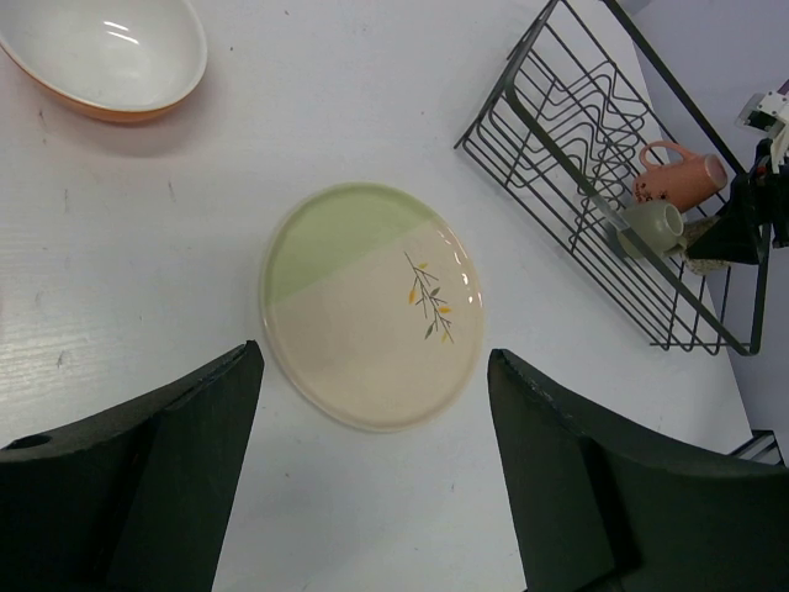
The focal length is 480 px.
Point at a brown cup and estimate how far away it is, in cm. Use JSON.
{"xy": [688, 181], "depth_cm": 56.5}
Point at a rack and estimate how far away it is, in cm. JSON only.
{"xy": [562, 126], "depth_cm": 60.5}
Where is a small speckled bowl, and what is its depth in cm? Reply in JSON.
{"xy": [118, 61], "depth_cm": 33.2}
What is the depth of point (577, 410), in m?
0.095
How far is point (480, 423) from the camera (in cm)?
44.4
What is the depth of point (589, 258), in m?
0.581
